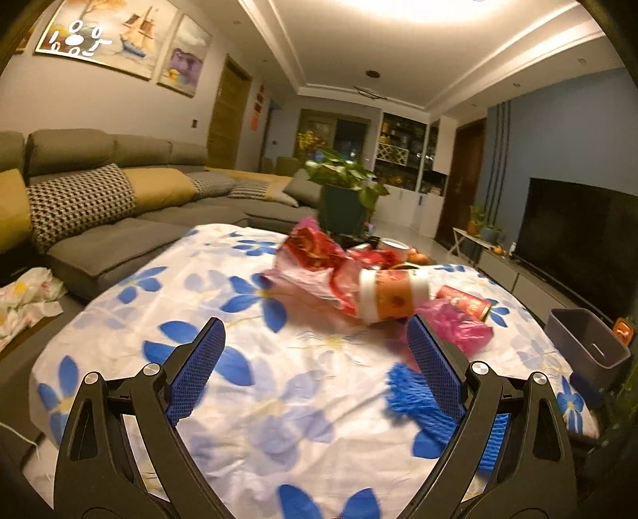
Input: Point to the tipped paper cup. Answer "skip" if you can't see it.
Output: <393, 294>
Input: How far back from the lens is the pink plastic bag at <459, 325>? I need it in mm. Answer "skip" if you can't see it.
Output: ~219 mm
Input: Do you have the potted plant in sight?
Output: Yep
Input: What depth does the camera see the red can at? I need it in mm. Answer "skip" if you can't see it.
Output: ~293 mm
